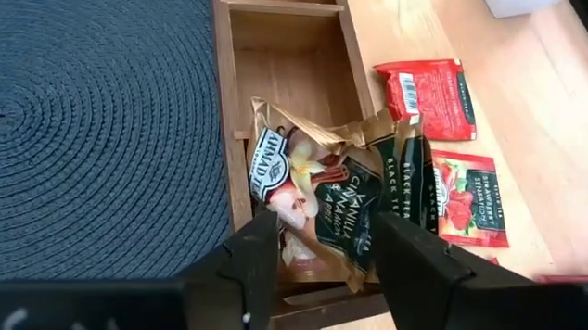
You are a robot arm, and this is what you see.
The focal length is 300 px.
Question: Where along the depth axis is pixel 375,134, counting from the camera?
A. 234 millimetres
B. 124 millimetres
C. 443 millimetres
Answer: B. 124 millimetres

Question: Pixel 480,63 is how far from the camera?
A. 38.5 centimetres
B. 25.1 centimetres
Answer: B. 25.1 centimetres

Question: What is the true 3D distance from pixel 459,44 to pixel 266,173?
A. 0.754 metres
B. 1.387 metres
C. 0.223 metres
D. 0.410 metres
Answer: C. 0.223 metres

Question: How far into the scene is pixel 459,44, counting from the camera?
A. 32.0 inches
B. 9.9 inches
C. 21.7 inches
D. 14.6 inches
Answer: B. 9.9 inches

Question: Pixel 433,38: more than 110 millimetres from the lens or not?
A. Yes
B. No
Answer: A. Yes

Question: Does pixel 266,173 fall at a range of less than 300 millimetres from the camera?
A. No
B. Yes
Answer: B. Yes

